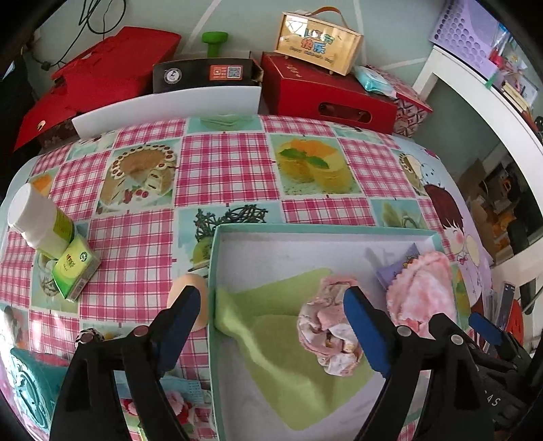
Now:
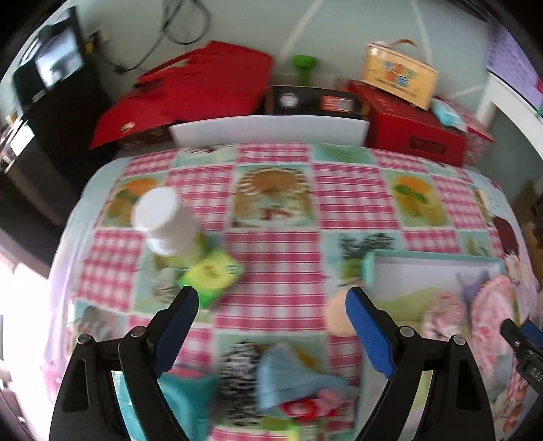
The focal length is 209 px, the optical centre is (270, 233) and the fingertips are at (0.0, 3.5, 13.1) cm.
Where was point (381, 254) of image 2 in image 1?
[230, 229]
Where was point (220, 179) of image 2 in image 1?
[97, 166]
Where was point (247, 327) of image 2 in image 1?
[101, 316]
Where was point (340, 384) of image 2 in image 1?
[184, 387]
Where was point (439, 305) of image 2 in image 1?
[326, 294]
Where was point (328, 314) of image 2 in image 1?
[168, 303]
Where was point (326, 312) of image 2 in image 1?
[168, 301]
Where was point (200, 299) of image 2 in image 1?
[61, 289]
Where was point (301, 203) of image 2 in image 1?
[162, 180]
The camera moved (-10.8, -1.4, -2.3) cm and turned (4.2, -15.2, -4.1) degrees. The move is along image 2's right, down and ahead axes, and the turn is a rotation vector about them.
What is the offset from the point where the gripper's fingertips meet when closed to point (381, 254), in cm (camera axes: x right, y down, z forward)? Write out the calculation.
In image 1: (230, 229)
Lens distortion: too large to triangulate
Estimated depth: about 21.3 cm
Right of the camera: about 12.6 cm
Down from the camera: about 2.4 cm
Offset = (right, down, depth) - fingertips = (12.6, 2.4, 21.3) - (0.0, 3.5, 13.1) = (12.6, -1.1, 8.2) cm
If I closed now, would that point be between the fingertips? no
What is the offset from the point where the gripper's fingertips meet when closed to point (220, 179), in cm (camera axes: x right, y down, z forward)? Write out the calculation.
In image 1: (97, 166)
Lens distortion: too large to triangulate
Estimated depth: about 31.0 cm
Right of the camera: about -7.8 cm
Down from the camera: about -8.4 cm
Offset = (right, down, depth) - fingertips = (-7.8, -8.4, 31.0) - (0.0, 3.5, 13.1) = (-7.8, -11.9, 17.9) cm
If I closed now, would that point be between the fingertips? no
